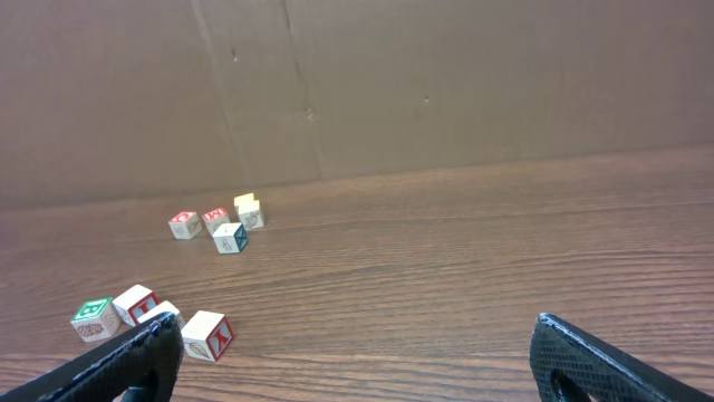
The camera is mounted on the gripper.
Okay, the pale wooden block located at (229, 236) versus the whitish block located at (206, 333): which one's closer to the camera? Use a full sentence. Comparing how far the pale wooden block located at (229, 236) and the whitish block located at (206, 333) are from the camera, the nearer is the whitish block.
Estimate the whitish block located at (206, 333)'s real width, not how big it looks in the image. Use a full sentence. To grasp the whitish block located at (206, 333), the gripper must open about 0.041 meters.
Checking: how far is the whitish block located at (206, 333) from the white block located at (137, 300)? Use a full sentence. The straight-line distance between the whitish block located at (206, 333) and the white block located at (137, 300) is 0.111 meters.
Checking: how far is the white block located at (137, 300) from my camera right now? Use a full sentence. Along the camera's viewing axis, the white block located at (137, 300) is 0.373 meters out.
